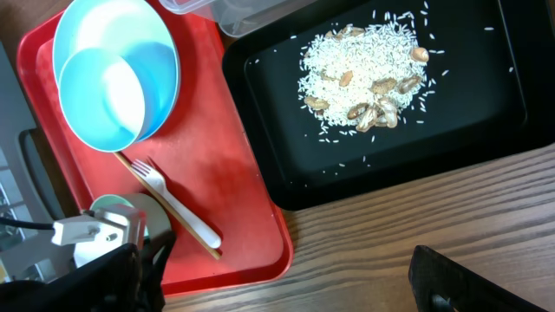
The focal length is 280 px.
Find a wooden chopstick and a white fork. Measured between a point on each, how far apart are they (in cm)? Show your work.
Wooden chopstick: at (212, 251), depth ≈ 37.8 cm
White fork: at (147, 172), depth ≈ 37.9 cm
Gap in the image plane ≈ 13.8 cm
Depth gap = 37.9 - 37.8 = 0.1 cm
Distance = √(gap in the image plane² + depth gap²) = √(13.8² + 0.1²) = 13.8 cm
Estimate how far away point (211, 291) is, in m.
0.402
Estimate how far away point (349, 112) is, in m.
0.293
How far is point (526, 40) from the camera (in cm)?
23.8
